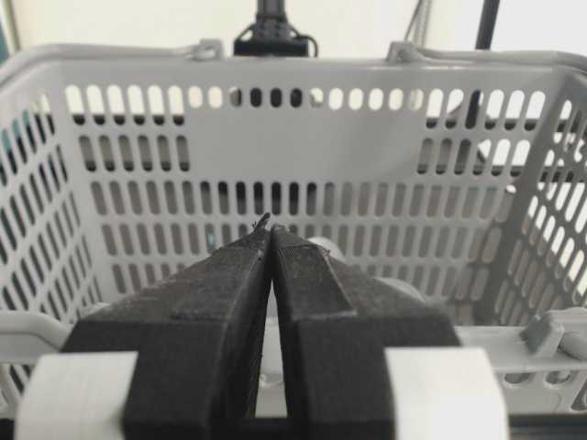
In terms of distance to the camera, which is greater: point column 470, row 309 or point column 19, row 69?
Point column 470, row 309 is further away.

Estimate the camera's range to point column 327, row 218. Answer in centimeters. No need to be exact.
Point column 327, row 218 sits about 55 centimetres away.

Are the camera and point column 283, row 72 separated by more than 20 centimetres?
yep

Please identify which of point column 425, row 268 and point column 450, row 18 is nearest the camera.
Point column 425, row 268, by the look of it.

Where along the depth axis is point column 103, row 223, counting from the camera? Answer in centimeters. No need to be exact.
54 centimetres, roughly.

